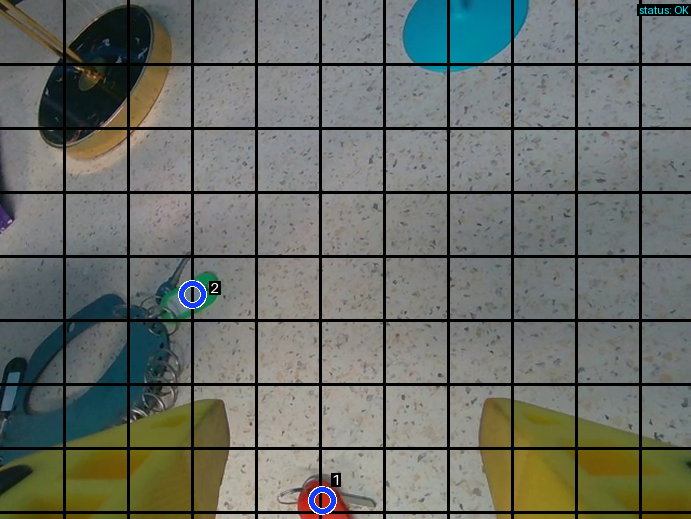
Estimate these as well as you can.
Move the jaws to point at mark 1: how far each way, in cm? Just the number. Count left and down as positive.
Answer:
1.4, 12.0
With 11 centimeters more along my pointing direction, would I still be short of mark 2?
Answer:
yes
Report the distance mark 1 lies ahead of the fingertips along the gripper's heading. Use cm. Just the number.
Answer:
6.4
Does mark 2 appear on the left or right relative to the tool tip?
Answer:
left
